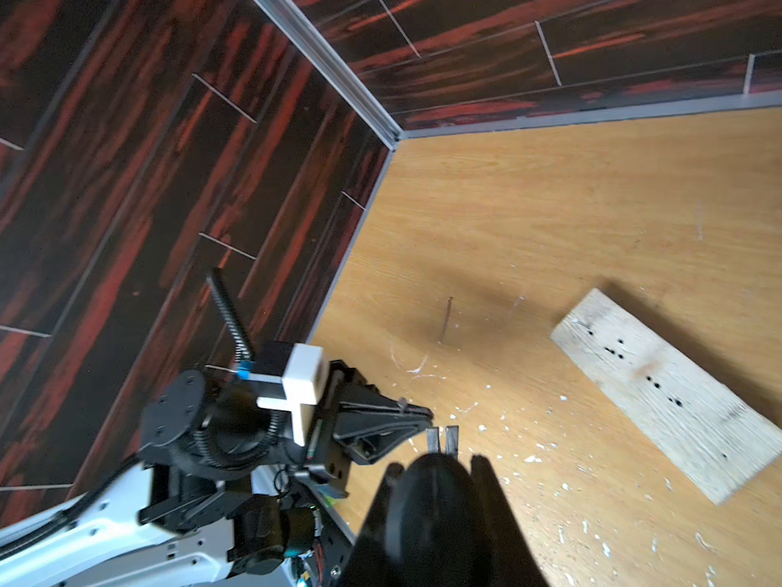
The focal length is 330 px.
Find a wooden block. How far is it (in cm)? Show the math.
Position in the image: (721, 443)
Endpoints: (636, 424), (695, 364)
Size in pixels = √((695 − 636)² + (424 − 364)²) = 84 px
Actual size ≈ 7.8 cm
Depth = focal length × actual size / size in pixels = 330 × 7.8 / 84 = 30.6 cm
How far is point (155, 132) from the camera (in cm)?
55.0
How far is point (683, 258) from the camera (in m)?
0.39
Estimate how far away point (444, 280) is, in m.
0.58
